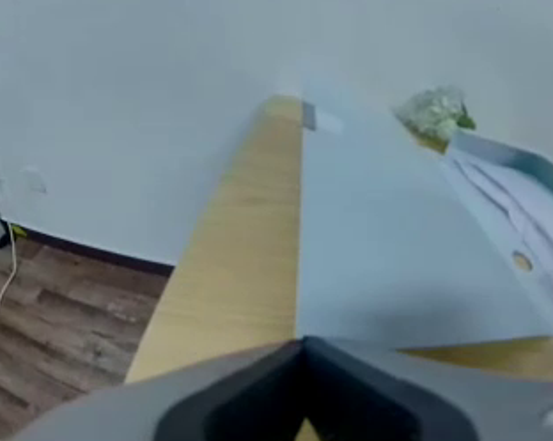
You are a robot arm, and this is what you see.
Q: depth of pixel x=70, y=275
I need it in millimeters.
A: 972 millimeters
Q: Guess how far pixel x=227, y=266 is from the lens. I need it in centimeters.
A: 20.9 centimeters
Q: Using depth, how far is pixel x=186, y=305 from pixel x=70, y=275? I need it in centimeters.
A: 114.4 centimeters
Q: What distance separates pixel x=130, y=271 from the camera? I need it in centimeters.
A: 99.4 centimeters
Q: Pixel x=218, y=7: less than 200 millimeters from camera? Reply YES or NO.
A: NO
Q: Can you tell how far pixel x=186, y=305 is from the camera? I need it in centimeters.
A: 18.1 centimeters
